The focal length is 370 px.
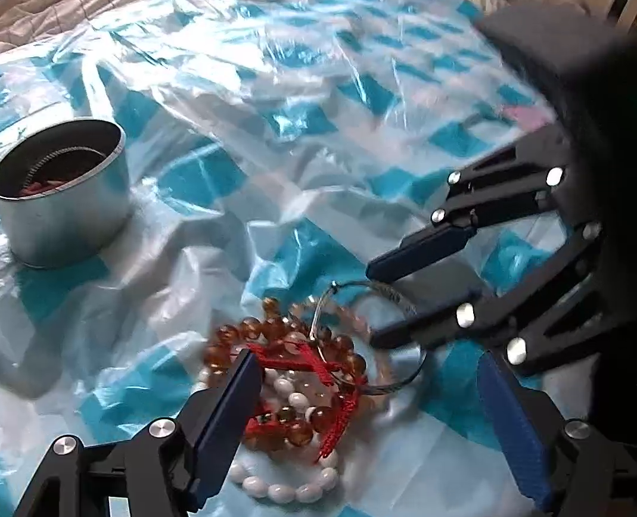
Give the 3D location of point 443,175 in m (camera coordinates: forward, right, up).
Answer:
(0.244, 0.087, 0.059)

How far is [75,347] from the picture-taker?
151mm

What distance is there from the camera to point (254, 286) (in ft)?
0.650

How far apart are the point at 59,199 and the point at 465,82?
471 millimetres

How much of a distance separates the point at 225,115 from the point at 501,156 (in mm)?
209

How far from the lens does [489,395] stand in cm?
9.9

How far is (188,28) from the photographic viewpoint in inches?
16.98

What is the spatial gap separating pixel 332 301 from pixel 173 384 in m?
0.091

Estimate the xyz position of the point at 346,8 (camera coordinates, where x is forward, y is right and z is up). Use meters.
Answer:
(0.581, 0.038, 0.476)

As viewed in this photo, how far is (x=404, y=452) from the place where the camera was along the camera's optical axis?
13.9 centimetres

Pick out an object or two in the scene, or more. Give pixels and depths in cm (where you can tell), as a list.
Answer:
- thin silver bangle [400, 379]
- round metal tin [59, 194]: 15.4 cm
- blue-and-white checked plastic sheet [309, 123]: 28.1 cm

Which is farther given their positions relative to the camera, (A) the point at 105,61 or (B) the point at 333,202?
(A) the point at 105,61

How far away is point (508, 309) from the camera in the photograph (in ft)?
0.394

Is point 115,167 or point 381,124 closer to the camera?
point 115,167

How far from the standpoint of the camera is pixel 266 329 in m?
0.169

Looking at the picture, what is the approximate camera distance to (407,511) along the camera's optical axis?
115 millimetres
